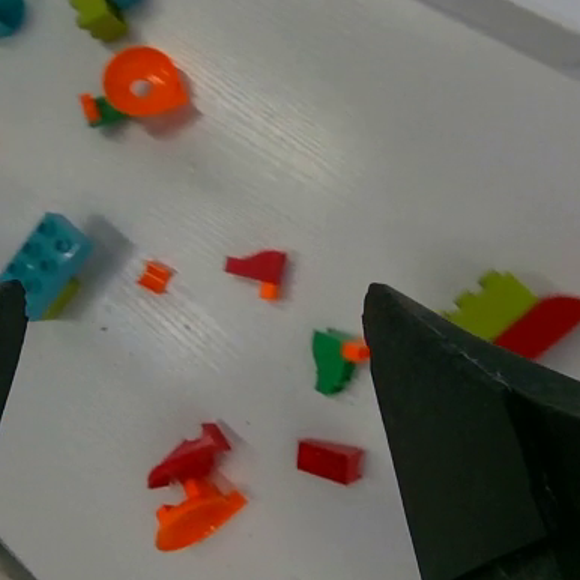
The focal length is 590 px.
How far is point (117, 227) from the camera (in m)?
0.39
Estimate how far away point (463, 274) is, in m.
0.32
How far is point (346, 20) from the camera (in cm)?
35.2
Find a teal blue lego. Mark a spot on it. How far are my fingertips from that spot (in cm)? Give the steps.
Where the fingertips would meet: at (192, 295), depth ≈ 14.9 cm
Teal blue lego: at (56, 251), depth ≈ 35.5 cm
Ahead = object depth - fingertip depth = 35.5 - 14.9 = 20.6 cm
Right of the fingertips ≈ -8.9 cm
Down from the fingertips ≈ -0.1 cm
Total distance = √(ahead² + right² + down²) = √(20.6² + (-8.9)² + (-0.1)²) = 22.4 cm
